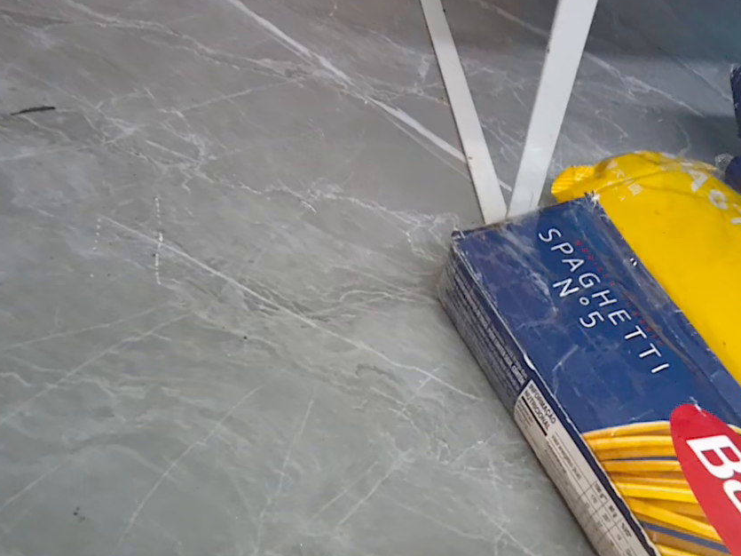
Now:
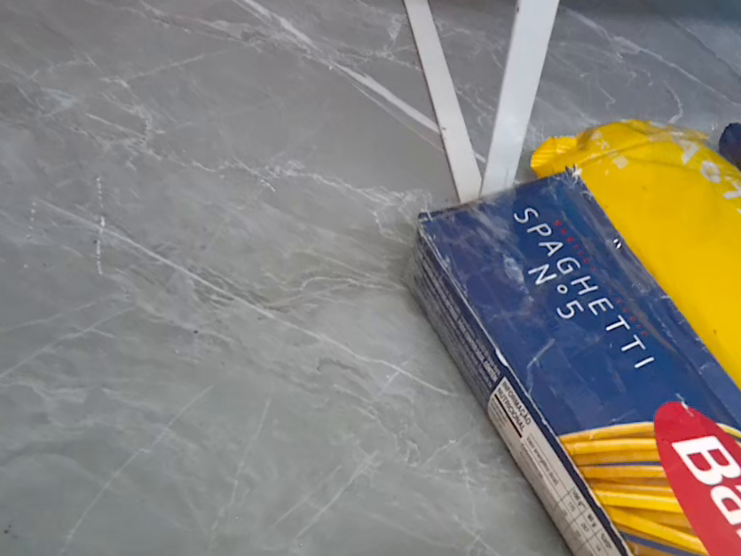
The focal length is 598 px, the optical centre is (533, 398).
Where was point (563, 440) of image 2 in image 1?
[586, 437]
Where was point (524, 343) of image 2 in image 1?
[550, 348]
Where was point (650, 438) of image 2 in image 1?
[667, 435]
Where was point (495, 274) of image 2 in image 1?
[522, 286]
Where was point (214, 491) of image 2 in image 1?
[262, 482]
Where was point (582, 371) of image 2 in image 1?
[603, 375]
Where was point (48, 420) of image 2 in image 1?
[112, 414]
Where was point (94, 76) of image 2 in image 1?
[152, 107]
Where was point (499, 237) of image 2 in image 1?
[525, 254]
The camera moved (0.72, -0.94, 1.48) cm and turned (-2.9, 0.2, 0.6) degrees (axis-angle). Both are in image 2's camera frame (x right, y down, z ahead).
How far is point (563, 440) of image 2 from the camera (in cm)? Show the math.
Match in image 1: (586, 437)
Lens distortion: small
Corrected for the turn = (586, 437) rotated by (2.9, -0.2, -0.6) degrees = (584, 406)
Parallax in y = 406 - 440 = -34 px
Pixels from centre = 406 - 398 = 8 px
Depth = (focal length · move down - pixels from centre · move ahead) / parallax = (598 · (-0.94) - 8 · 1.48) / (-34) = (-562.12 - 11.84) / (-34) = -573.96 / (-34) = 16.9 cm
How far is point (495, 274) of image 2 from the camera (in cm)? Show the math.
Match in image 1: (522, 286)
Lens distortion: small, but non-square pixels can throw off triangulation
Depth by eye ≈ 19.5 cm
